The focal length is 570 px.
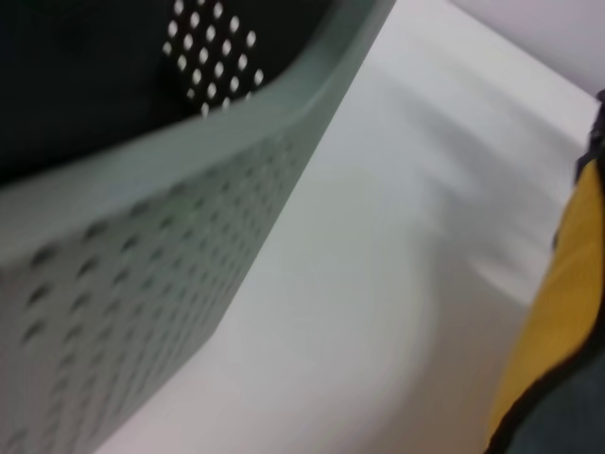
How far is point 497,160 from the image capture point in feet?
1.78

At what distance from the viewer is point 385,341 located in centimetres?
32.0

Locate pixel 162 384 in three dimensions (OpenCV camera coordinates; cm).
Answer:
(-5.6, 6.5, 24.3)

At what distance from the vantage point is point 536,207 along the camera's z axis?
0.51 m

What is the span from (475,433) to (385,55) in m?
0.44

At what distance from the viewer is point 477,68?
701 mm

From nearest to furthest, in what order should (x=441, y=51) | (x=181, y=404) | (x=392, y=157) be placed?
(x=181, y=404) < (x=392, y=157) < (x=441, y=51)

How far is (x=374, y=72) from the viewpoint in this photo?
58.2 centimetres

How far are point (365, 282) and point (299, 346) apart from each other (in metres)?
0.07

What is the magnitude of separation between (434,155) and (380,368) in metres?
0.25

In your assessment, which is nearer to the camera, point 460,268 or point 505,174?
point 460,268

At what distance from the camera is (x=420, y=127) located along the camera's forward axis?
1.739 feet

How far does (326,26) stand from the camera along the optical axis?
142 millimetres

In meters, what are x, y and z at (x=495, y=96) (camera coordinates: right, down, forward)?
(0.226, -0.152, 0.659)

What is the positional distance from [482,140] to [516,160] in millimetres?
38

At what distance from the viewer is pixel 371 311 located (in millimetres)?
333

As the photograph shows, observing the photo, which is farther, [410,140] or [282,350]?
[410,140]

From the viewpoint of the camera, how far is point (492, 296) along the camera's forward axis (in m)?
0.39

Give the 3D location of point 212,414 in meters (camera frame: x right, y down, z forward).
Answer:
(-0.036, 0.079, 0.248)

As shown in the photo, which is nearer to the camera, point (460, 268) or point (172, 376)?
point (172, 376)

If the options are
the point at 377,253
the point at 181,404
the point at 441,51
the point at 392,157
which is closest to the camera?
the point at 181,404

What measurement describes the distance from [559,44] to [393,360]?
2.175 feet

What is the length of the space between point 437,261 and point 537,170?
23.1 centimetres
